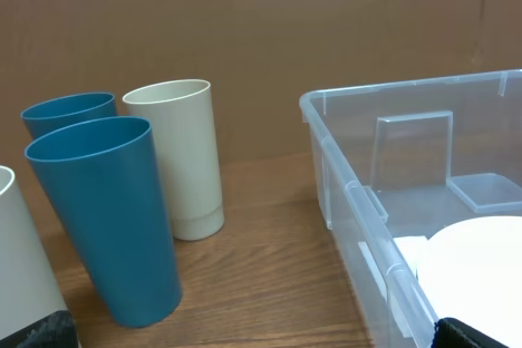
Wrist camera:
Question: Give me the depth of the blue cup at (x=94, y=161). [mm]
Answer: 232

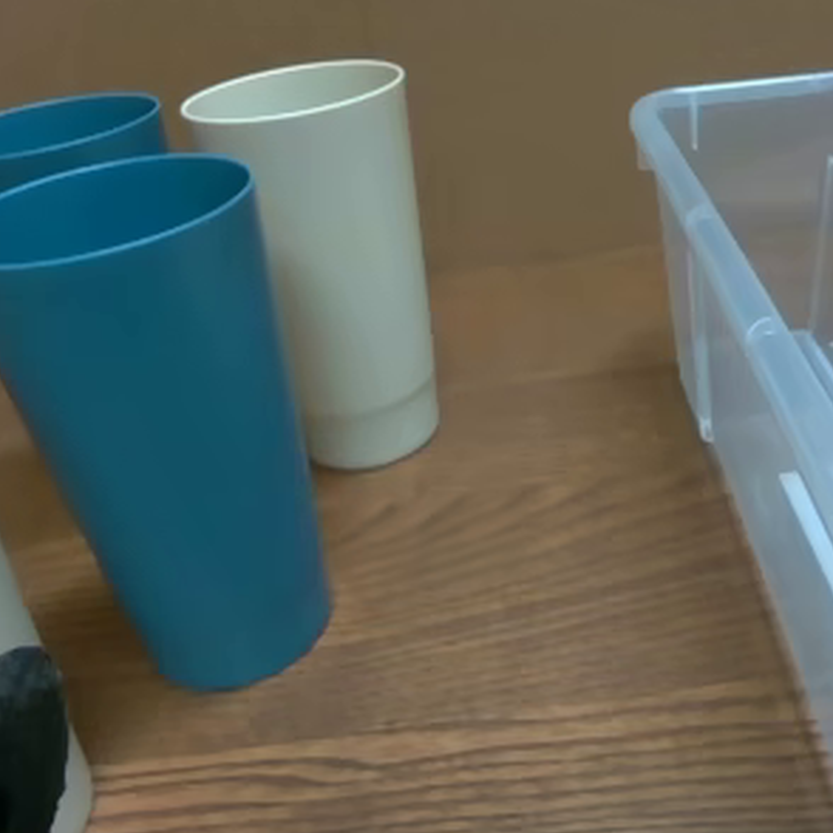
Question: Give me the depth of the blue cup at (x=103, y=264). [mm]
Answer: 231

